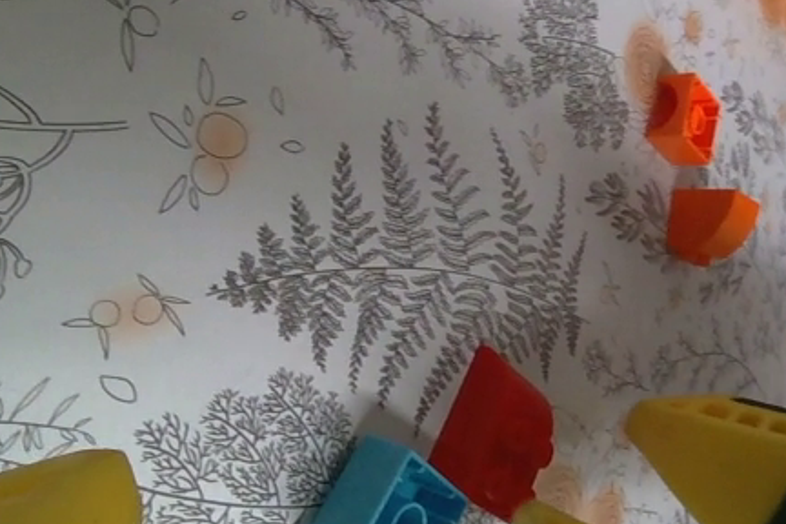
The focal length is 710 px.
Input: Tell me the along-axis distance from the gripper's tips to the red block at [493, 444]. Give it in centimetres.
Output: About 9.6 cm along the axis.
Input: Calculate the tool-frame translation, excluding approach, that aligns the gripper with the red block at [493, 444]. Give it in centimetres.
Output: Shift 0.4 cm to the right and 8.6 cm down.
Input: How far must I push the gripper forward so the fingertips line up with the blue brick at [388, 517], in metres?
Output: 0.062 m or so.
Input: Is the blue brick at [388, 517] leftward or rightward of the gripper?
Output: It's left for the blue brick at [388, 517].
